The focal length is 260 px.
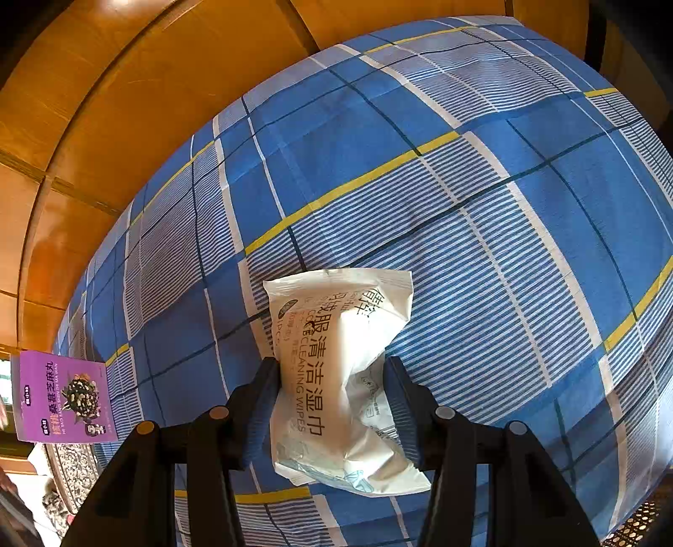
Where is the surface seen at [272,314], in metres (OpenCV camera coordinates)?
(-0.028, 0.010, 0.125)

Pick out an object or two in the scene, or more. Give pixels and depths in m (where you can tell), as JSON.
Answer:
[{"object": "soft white plastic pack", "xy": [337, 375], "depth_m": 0.093}, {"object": "flat purple packet", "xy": [63, 400]}]

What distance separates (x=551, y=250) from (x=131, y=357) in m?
0.351

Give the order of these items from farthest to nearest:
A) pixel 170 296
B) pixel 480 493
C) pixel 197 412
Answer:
pixel 170 296, pixel 197 412, pixel 480 493

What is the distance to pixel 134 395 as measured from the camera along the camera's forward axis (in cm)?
19.4

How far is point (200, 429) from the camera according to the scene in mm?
65

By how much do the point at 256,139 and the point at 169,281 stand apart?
0.484ft

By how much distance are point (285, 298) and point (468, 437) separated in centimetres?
10.0

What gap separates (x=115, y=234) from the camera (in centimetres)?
28.0

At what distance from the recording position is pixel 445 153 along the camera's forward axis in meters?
0.130

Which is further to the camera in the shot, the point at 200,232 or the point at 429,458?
the point at 200,232

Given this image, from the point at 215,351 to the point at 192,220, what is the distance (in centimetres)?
12.0

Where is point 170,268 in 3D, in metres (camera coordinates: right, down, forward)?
(-0.143, -0.023, 0.199)

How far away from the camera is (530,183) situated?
0.108 m

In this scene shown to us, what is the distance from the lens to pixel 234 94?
0.243 m

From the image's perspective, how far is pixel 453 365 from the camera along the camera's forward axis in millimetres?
109

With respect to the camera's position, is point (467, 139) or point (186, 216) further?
point (186, 216)

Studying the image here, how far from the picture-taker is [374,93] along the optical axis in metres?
0.159
